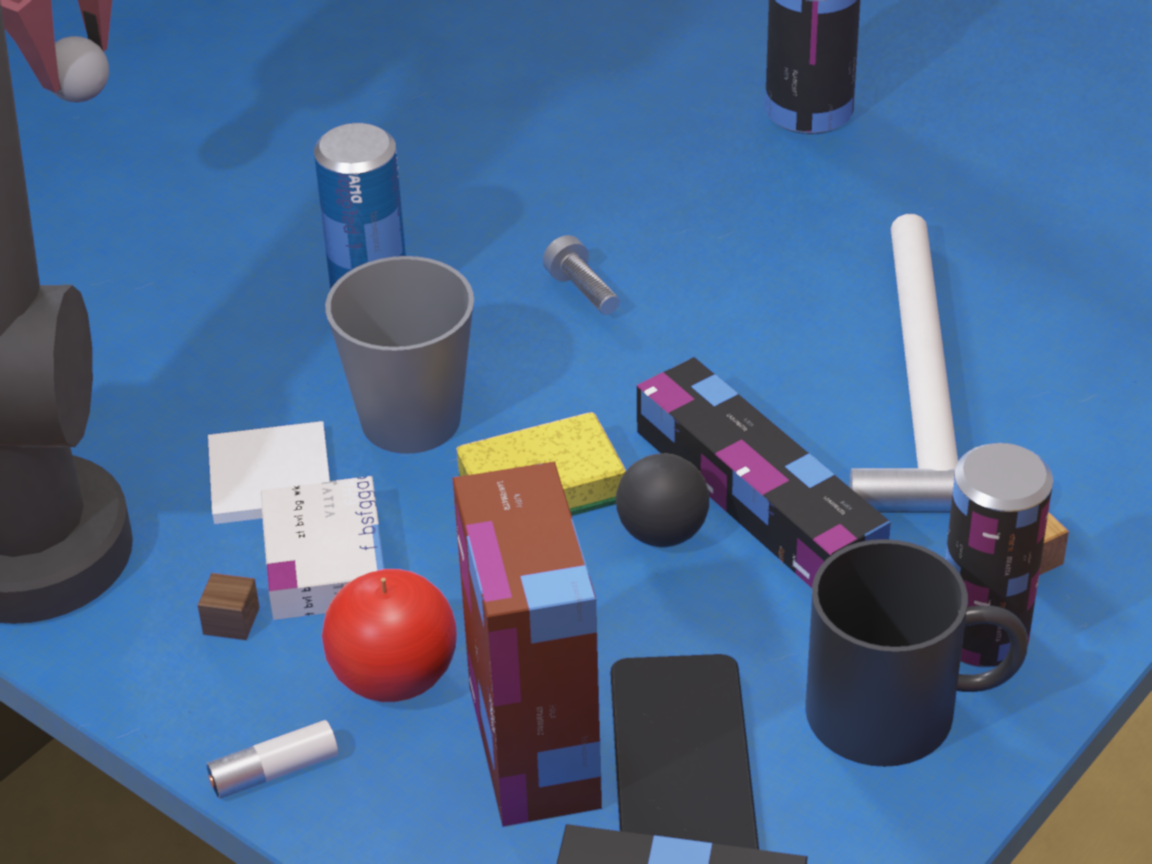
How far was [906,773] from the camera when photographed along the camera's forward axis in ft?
4.35

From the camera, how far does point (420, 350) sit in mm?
1455

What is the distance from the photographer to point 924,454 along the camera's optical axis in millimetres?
1483

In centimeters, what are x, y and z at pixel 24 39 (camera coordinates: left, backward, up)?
(34.7, -150.8, 24.6)

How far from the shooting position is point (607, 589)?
4.706ft

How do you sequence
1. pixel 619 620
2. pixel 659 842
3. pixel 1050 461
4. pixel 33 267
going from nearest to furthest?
pixel 659 842 < pixel 33 267 < pixel 619 620 < pixel 1050 461

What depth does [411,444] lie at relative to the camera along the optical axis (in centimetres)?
152.0

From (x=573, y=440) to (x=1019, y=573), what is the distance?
1.003 feet

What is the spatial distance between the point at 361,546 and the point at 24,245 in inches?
10.60

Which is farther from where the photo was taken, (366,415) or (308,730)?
(366,415)

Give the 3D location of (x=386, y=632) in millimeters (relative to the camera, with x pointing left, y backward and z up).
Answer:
(105, -1326, -111)

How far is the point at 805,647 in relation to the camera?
1.40m

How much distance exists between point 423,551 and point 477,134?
0.44 meters

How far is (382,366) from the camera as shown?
1464 millimetres

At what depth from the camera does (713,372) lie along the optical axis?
1.58 m

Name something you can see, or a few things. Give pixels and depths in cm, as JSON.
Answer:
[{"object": "ball", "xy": [662, 500], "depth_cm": 142.1}, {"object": "can", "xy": [358, 197], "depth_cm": 154.6}]

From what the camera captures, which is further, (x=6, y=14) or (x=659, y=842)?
(x=6, y=14)

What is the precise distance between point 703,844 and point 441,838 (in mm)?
162
